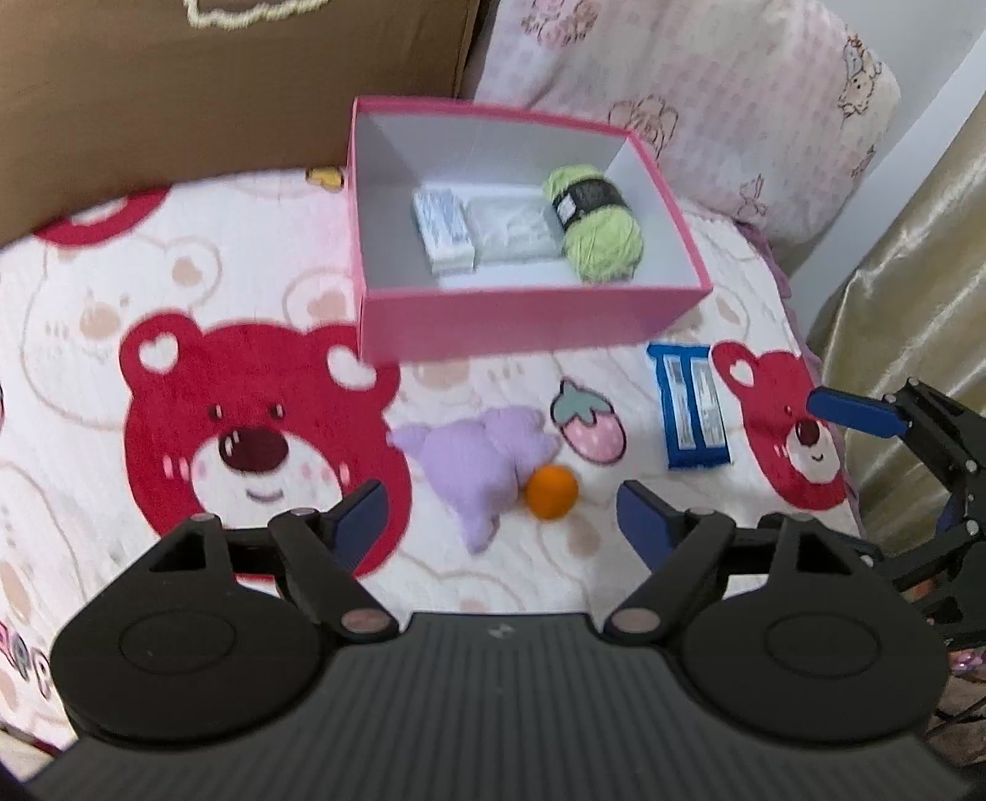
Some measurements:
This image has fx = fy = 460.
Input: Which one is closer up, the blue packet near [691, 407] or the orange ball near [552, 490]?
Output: the orange ball
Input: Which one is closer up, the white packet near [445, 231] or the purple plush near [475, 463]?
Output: the purple plush
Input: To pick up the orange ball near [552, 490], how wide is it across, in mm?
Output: 40mm
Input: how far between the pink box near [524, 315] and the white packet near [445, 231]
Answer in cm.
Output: 13.2cm
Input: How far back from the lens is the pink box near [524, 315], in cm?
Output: 33.5cm
